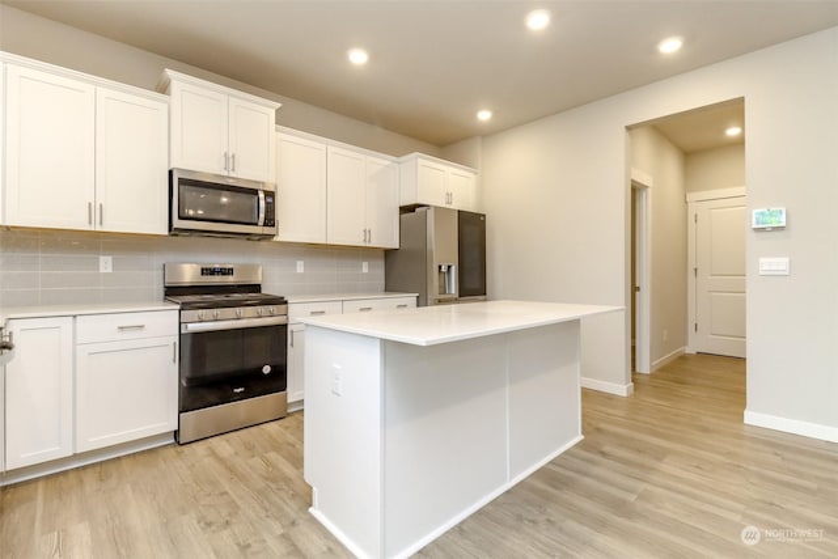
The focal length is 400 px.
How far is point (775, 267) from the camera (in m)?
2.803
